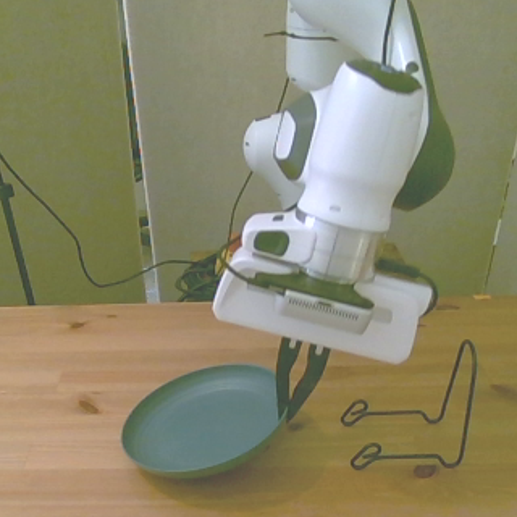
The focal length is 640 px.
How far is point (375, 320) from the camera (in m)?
0.61
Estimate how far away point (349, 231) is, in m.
0.55
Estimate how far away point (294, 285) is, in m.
0.60
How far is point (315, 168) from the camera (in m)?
0.55
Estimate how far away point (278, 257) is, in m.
0.58
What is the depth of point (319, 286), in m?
0.59
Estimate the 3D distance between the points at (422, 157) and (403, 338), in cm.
17.7
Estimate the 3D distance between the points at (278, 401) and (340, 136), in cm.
27.0
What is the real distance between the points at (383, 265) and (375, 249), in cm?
3.5
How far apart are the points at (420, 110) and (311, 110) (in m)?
0.10
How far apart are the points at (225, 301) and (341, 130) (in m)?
0.19
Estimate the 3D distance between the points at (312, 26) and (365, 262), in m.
0.33
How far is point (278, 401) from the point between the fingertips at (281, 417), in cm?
2.8
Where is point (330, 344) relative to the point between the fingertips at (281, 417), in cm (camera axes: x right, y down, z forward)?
4.2, -7.8, -6.0
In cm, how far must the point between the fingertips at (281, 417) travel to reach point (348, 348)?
11.3
